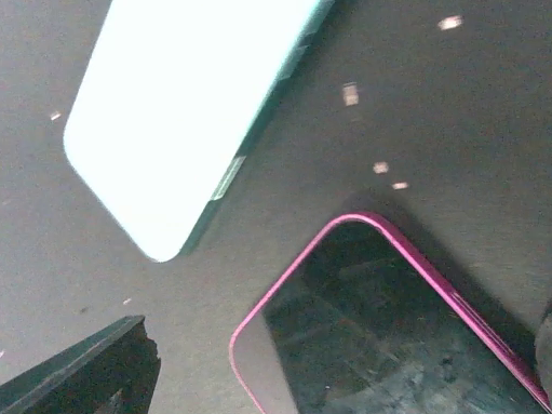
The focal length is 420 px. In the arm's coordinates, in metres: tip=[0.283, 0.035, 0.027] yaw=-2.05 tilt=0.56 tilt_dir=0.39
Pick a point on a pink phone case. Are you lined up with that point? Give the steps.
Pink phone case: at (436, 280)
Going straight down, the gripper lands at: (372, 312)
Offset right in the image ≈ 0.016 m
Offset up in the image ≈ 0.011 m
Image right, in the arm's axes = (cos(yaw), sin(yaw)) = (cos(-2.05), sin(-2.05)) = (-0.461, -0.887)
Image up, in the arm's axes = (-sin(yaw), cos(yaw)) = (0.887, -0.461)
Move = offset right × image right + offset up × image up = 0.016 × (-0.461, -0.887) + 0.011 × (0.887, -0.461) = (0.002, -0.019) m
New position = tip + move = (0.283, 0.035) + (0.002, -0.019) = (0.285, 0.016) m
Length of the move = √(0.002² + (-0.019)²) = 0.019 m
Lined up (within 0.02 m)? 0.019 < 0.02, so yes
